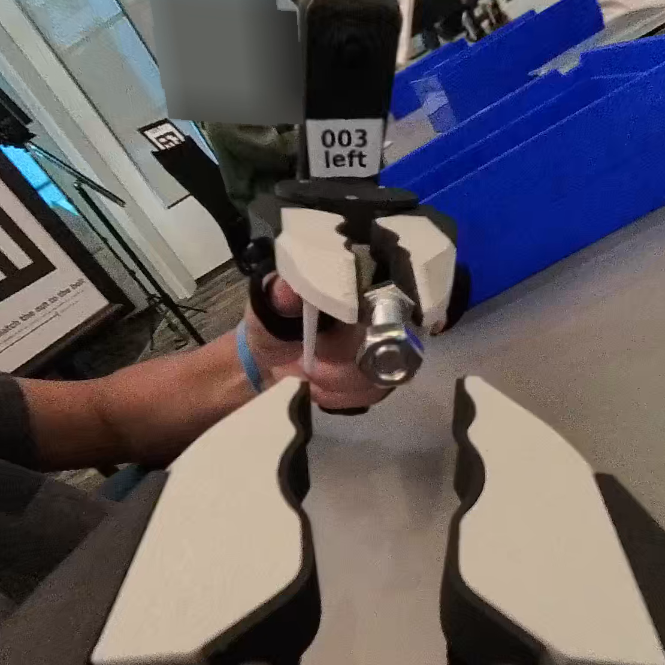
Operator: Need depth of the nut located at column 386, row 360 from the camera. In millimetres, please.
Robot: around 144mm
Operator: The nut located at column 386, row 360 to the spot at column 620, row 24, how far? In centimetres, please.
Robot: around 92.4cm
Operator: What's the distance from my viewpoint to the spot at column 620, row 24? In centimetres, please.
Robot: around 80.3cm
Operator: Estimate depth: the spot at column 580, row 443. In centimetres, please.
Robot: around 23.6cm
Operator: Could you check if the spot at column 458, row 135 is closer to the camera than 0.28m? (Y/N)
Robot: N
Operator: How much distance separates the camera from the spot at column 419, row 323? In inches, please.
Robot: around 6.3in
